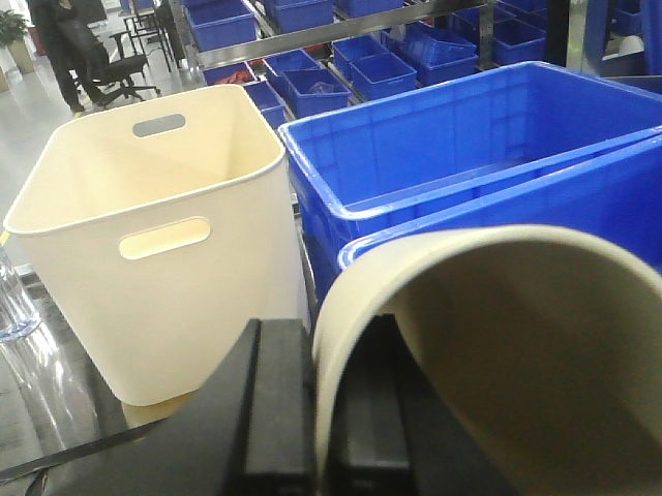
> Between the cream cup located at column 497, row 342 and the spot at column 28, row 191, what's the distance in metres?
0.48 m.
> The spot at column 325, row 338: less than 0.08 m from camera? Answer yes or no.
No.
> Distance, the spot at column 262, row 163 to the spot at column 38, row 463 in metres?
0.38 m.
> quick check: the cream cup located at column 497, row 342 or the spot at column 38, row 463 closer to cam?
The cream cup located at column 497, row 342.
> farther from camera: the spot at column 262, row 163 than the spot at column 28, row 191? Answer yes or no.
Yes.
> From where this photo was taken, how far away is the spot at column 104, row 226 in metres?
0.41 m.
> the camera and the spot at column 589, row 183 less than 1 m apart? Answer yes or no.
Yes.
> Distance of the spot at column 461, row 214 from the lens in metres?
0.44 m.
